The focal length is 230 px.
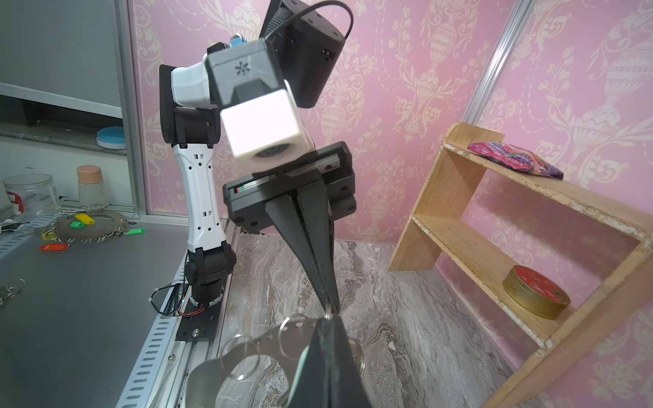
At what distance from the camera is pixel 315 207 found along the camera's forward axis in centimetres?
15.9

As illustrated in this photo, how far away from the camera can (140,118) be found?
0.627m

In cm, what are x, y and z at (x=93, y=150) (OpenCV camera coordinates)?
(-68.2, -13.1, 66.3)

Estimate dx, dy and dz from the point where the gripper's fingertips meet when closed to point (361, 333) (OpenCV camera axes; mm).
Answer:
(83, 259, 467)

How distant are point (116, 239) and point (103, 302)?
196 mm

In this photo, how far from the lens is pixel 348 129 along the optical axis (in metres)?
0.761

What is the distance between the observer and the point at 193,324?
0.472 meters

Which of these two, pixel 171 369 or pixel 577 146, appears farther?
pixel 577 146

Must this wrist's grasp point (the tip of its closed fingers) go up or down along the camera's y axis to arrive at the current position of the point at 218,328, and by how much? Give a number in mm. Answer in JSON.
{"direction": "down", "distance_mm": 208}

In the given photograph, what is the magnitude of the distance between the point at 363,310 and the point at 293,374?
532 millimetres

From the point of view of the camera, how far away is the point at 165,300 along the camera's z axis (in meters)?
0.505

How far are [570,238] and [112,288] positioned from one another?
103.9 centimetres

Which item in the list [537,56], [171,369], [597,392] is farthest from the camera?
[537,56]

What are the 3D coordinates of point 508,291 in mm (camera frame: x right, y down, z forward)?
(376, 181, 479)

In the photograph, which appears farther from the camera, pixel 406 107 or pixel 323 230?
pixel 406 107

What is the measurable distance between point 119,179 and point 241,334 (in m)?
0.602

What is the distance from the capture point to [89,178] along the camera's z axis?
0.654 m

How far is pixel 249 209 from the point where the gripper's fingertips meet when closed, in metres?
0.100

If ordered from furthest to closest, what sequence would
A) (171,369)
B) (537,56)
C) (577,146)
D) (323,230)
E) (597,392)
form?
(537,56) > (577,146) > (597,392) > (171,369) > (323,230)

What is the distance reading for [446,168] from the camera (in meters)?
0.650

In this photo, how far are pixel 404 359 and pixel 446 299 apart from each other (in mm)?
297

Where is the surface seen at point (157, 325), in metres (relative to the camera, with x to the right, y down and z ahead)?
(-0.343, 0.239, 0.460)

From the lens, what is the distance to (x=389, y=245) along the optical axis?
92.3 centimetres

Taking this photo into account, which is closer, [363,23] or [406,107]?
[363,23]

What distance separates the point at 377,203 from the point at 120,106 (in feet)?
2.820

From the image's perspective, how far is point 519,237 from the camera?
63.6 cm

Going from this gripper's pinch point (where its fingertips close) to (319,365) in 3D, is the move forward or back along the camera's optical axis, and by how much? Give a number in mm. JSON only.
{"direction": "back", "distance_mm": 26}
